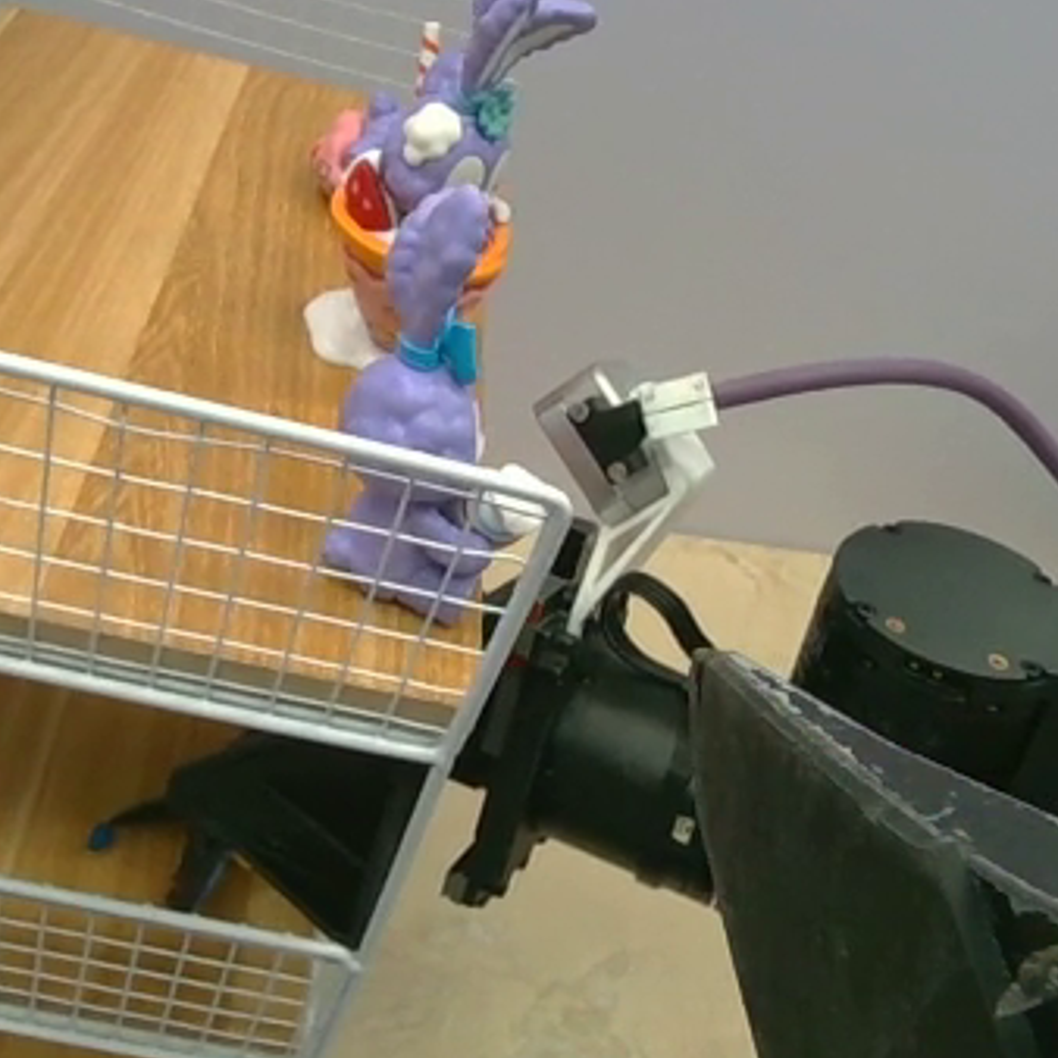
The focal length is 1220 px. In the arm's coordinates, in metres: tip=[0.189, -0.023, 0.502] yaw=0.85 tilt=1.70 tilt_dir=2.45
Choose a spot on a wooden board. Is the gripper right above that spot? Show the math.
Wooden board: at (95, 201)
Going straight down, the gripper lands at: (228, 985)
Error right in the image ≈ -0.064 m
Error up in the image ≈ 0.241 m
Image right, in the arm's axes = (cos(yaw), sin(yaw)) = (cos(0.85), sin(0.85)) = (0.660, 0.751)
Image up, in the arm's axes = (-sin(yaw), cos(yaw)) = (-0.751, 0.660)
Move = error right × image right + error up × image up = -0.064 × (0.660, 0.751) + 0.241 × (-0.751, 0.660) = (-0.223, 0.111) m
New position = tip + move = (0.189, -0.023) + (-0.223, 0.111) = (-0.034, 0.088) m
Distance to move = √((-0.223)² + 0.111²) = 0.249 m
Lined up (within 0.02 m)? 0.249 ≥ 0.02, so no
